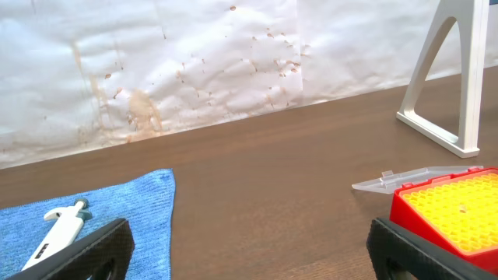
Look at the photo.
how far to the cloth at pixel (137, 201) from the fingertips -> 348mm in a straight line.
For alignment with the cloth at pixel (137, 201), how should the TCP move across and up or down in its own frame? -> It's 183mm to the left and 187mm down in the gripper's frame.
